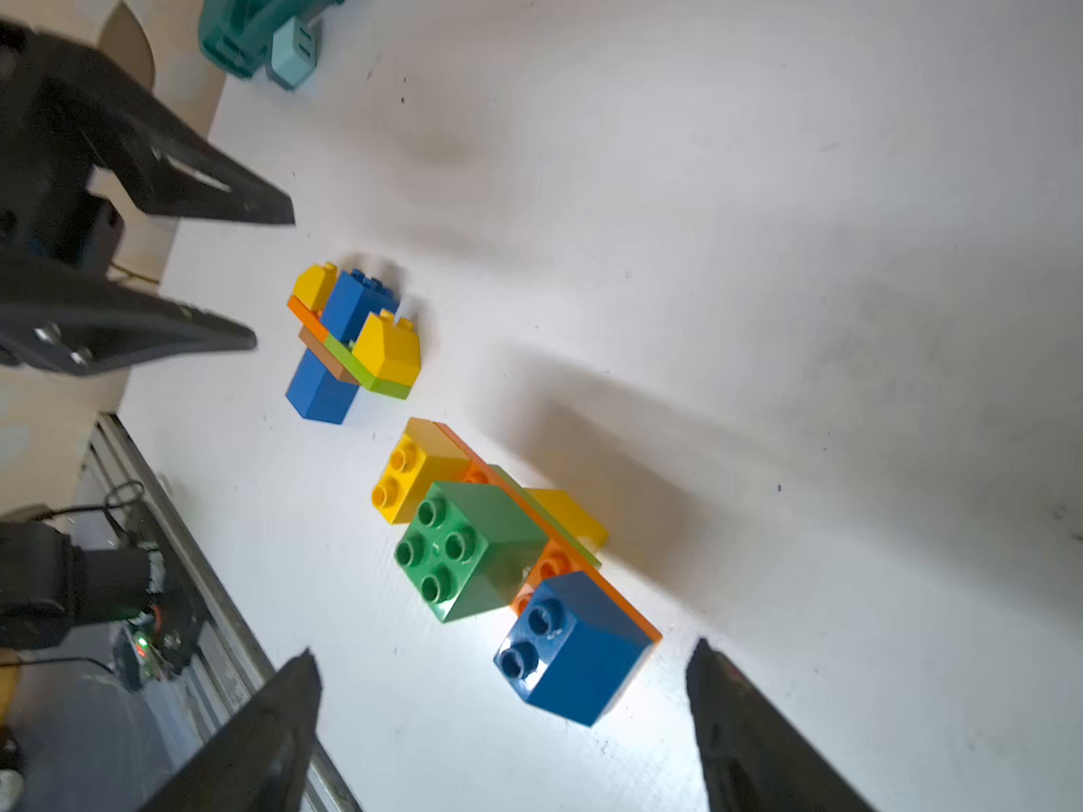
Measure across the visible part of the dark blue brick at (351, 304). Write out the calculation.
Real size ≈ 4.8 cm
Edge pixels: (324, 324), (381, 283)
Size in the image = √((381 − 324)² + (324 − 283)²) = 70 px
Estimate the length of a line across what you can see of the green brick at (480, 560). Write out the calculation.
Real size ≈ 4.6 cm
Edge pixels: (414, 519), (521, 585)
Size in the image = √((521 − 414)² + (585 − 519)²) = 126 px
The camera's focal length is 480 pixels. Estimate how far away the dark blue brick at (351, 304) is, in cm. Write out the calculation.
Depth = focal length × real size ÷ size in the image = 480 × 4.8 ÷ 70 = 32.9 cm
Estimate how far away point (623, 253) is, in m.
0.238
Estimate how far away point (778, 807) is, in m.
0.072
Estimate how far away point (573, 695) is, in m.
0.146
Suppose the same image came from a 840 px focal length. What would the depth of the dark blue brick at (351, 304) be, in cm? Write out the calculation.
Depth = focal length × real size ÷ size in the image = 840 × 4.8 ÷ 70 = 57.6 cm
